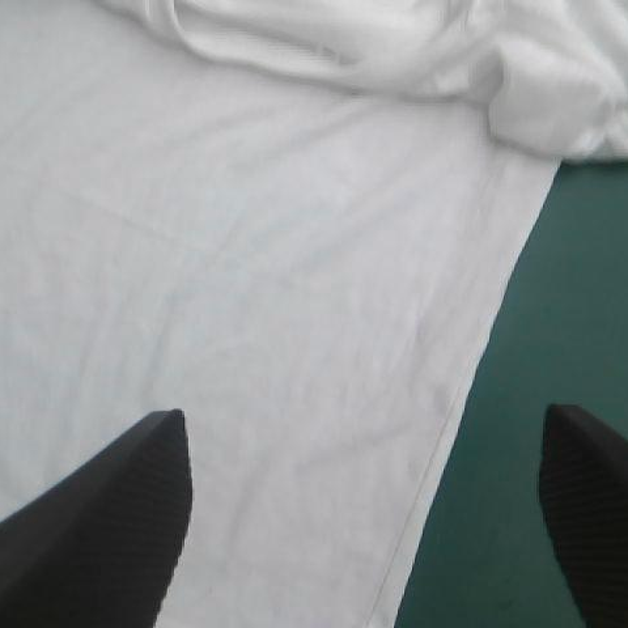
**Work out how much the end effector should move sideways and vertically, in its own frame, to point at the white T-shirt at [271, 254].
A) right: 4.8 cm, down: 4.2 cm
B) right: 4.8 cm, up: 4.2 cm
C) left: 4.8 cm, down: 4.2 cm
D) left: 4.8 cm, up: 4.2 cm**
C)

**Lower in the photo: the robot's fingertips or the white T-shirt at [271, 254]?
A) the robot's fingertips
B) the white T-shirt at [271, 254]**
A)

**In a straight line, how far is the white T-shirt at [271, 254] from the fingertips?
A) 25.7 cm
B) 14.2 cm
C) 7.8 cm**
A)

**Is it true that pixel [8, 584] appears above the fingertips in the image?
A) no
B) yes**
A)

